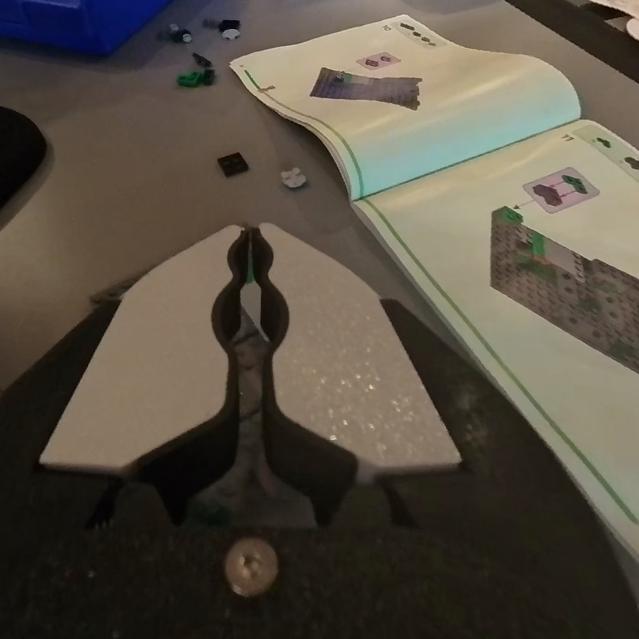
Pixel (300, 174) has a depth from the camera of 268mm.
From where the picture was taken, pixel (423, 429) is about 75mm away.
The camera sees pixel (379, 57) at a depth of 344mm.
The camera's distance to pixel (420, 364) comes out to 86mm.
Out of pixel (400, 468) and pixel (316, 37), the one further from the camera is pixel (316, 37).
The distance between the lens and pixel (394, 443) is 73mm.
